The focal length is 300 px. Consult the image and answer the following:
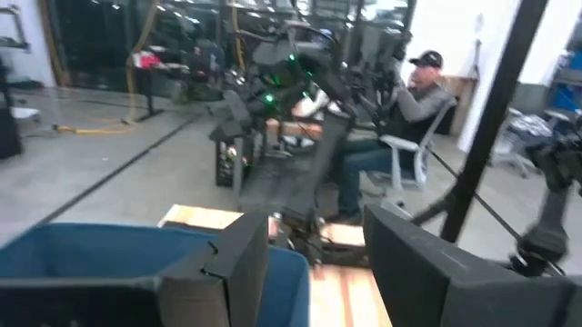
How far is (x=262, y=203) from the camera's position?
2.259 m

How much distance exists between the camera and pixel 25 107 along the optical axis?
3795mm

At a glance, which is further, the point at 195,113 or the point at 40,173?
the point at 195,113

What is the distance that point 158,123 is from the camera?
13.132 feet

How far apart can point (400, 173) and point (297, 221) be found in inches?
58.48

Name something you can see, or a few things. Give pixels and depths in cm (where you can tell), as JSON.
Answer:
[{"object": "seated person", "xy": [409, 109]}, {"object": "bin", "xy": [110, 259], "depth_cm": 42.6}]

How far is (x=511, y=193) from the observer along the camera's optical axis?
10.227ft

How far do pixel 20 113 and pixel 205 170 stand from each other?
7.961 ft

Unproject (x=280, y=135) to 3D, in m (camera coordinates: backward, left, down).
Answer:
(-1.966, 0.082, -0.203)

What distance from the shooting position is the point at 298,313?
0.368 meters

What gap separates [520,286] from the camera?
0.138ft

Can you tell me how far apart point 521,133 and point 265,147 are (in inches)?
122.98

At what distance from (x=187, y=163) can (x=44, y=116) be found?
2319 mm

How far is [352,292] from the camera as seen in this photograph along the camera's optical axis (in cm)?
68.6

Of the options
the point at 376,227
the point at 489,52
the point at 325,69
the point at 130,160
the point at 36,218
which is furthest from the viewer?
the point at 489,52

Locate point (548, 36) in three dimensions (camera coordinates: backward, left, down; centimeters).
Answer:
(-332.9, -292.5, -148.1)

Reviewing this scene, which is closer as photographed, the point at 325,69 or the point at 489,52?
the point at 325,69

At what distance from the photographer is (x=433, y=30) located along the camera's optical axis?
3.976m
